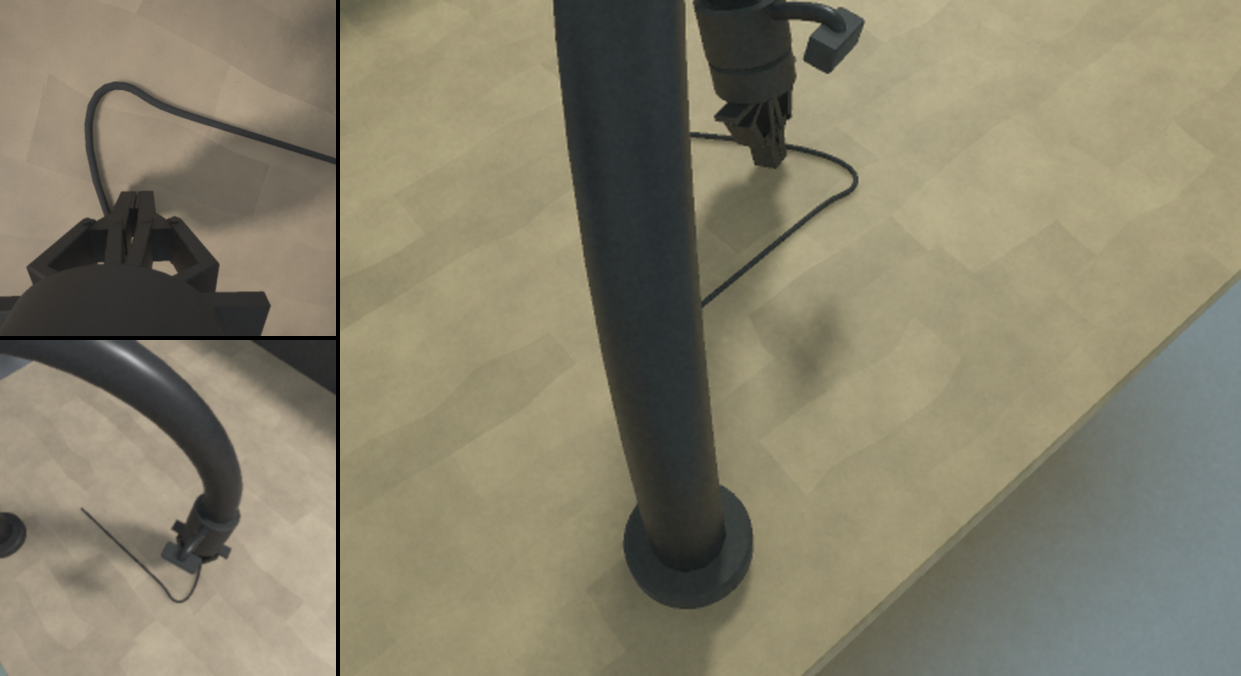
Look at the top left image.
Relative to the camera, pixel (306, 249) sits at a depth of 184 millimeters.
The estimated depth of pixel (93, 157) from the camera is 133 millimeters.
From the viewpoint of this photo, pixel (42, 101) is 126 millimeters away.
